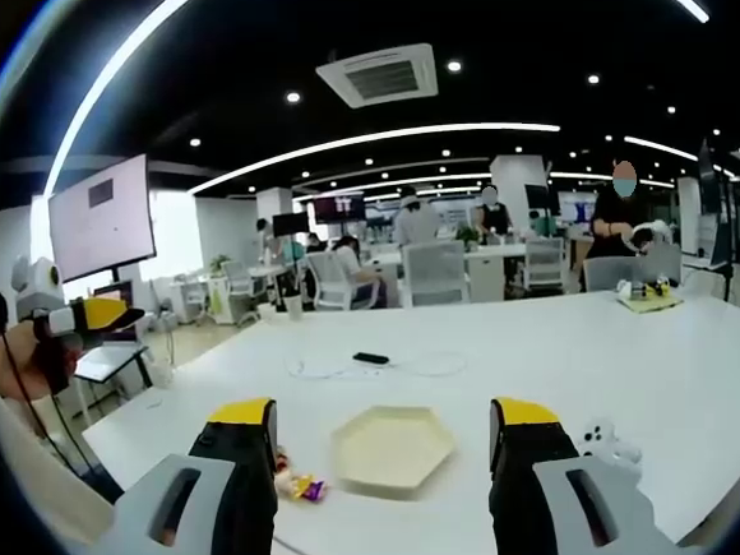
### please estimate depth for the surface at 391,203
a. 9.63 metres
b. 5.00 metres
b

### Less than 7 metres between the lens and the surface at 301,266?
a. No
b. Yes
b

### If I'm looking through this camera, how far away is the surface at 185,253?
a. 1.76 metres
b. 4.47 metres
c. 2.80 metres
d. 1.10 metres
b

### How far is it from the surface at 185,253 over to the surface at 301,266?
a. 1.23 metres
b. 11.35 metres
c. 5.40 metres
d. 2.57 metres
d

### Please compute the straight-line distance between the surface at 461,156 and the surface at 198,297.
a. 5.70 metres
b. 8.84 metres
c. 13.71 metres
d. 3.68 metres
a

